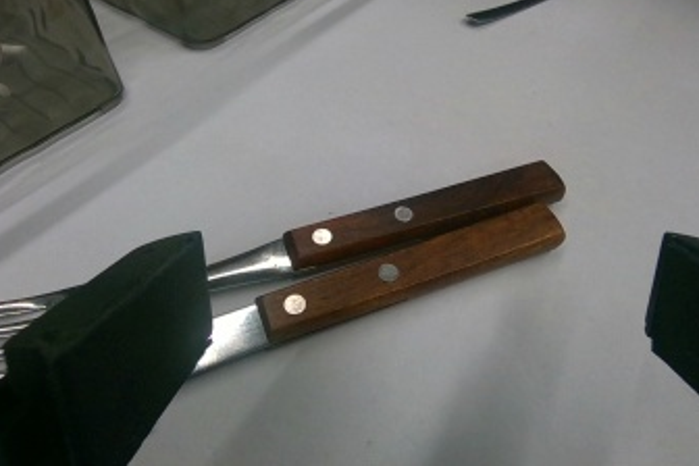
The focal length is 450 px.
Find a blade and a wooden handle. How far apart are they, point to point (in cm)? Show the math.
Blade: at (238, 338), depth ~ 12.1 cm
Wooden handle: at (381, 281), depth ~ 13.0 cm
Offset across the image ~ 4.1 cm
Depth offset = 13.0 - 12.1 = 0.9 cm
Distance = sqrt(offset across the image**2 + depth offset**2) = sqrt(4.1**2 + 0.9**2) = 4.2 cm
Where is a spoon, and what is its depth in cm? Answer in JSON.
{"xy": [489, 15], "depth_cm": 24.3}
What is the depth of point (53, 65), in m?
0.15
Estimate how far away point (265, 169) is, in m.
0.16
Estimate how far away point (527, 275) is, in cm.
14.9
